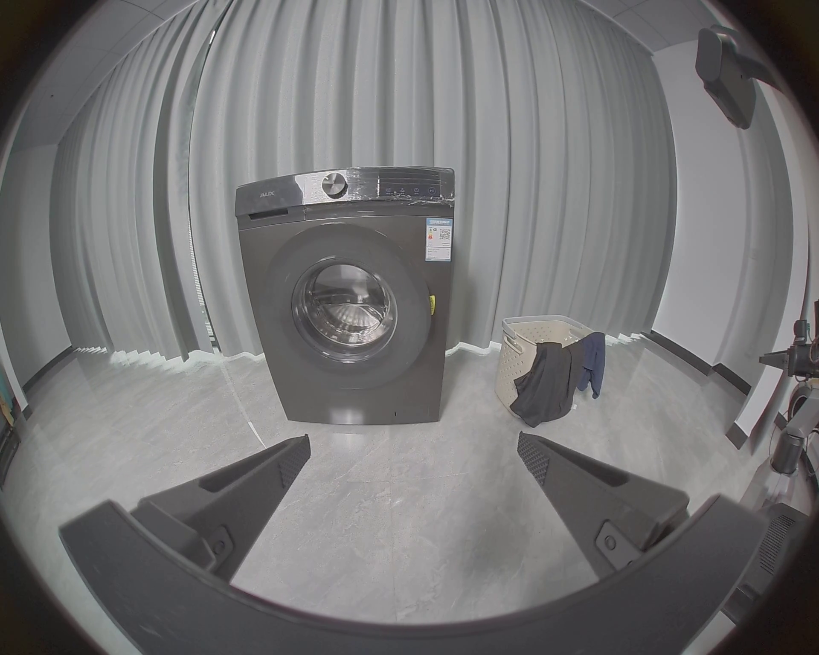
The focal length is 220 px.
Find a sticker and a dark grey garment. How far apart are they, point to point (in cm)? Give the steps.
Sticker: pixel (439, 228), depth ≈ 52.3 cm
Dark grey garment: pixel (544, 399), depth ≈ 65.0 cm
Offset across the image ≈ 61.3 cm
Depth offset = 65.0 - 52.3 = 12.7 cm
Distance = √(offset across the image² + depth offset²) = √(61.3² + 12.7²) = 62.6 cm
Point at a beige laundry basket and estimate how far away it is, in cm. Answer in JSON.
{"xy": [541, 328], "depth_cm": 91.8}
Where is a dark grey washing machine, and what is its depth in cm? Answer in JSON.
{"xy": [348, 251], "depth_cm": 50.8}
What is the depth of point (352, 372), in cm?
64.0
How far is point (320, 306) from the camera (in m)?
0.635
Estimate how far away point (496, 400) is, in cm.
91.3
